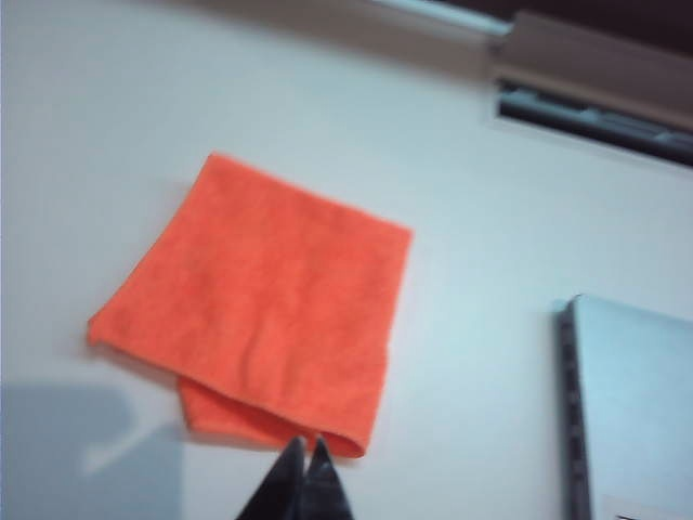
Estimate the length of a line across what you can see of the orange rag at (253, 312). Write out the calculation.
Real size ≈ 16.4 cm
Edge pixels: (136, 267), (386, 365)
Size in pixels = sqrt((386 - 136)^2 + (365 - 267)^2) = 269 px
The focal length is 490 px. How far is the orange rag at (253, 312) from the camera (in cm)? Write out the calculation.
Distance from the camera = focal length * real size / size in pixels = 490 * 16.4 / 269 = 29.9 cm
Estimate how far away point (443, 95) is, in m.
0.480
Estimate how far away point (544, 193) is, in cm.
42.9
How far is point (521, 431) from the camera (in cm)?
30.5
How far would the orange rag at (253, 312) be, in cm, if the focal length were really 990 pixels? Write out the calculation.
Distance from the camera = focal length * real size / size in pixels = 990 * 16.4 / 269 = 60.4 cm
